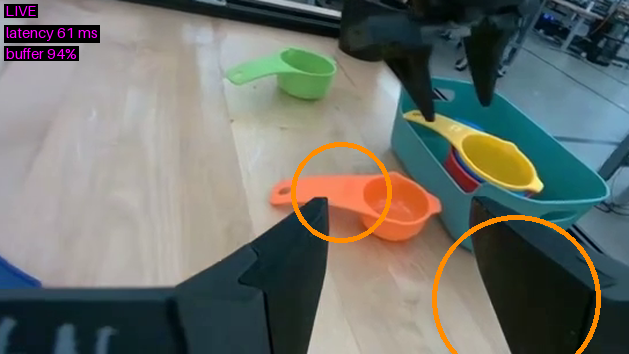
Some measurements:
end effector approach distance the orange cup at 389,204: 19 centimeters.
